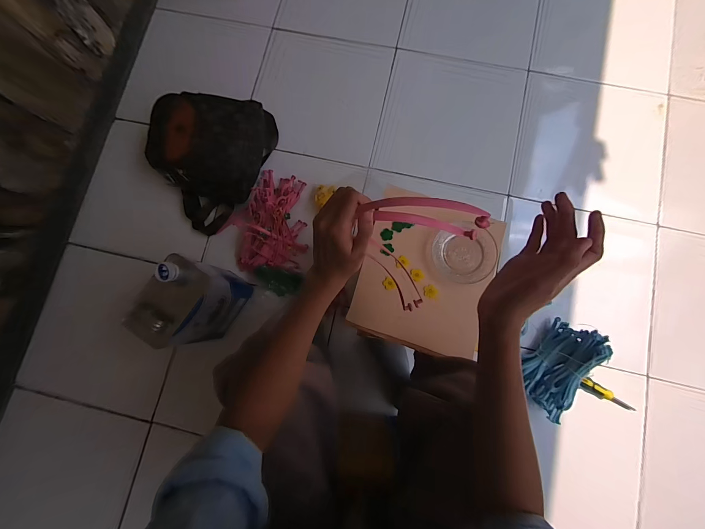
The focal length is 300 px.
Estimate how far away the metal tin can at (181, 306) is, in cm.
65.3
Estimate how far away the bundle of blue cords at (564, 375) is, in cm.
69.4
